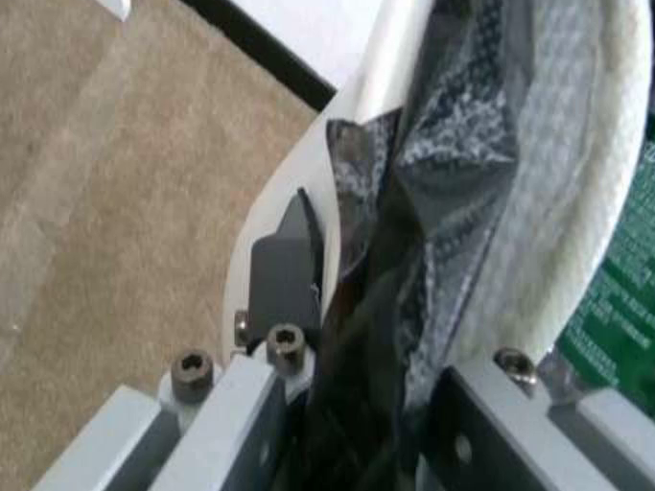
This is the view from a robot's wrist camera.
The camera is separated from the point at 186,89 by 0.702 m.
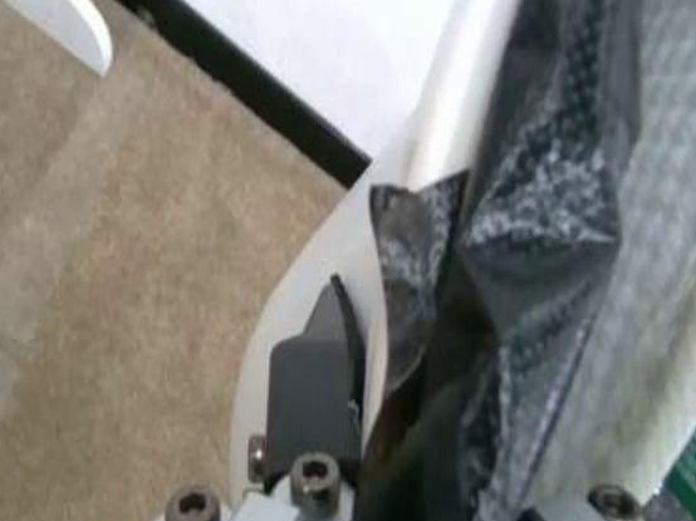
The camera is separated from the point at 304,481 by 0.094 m.
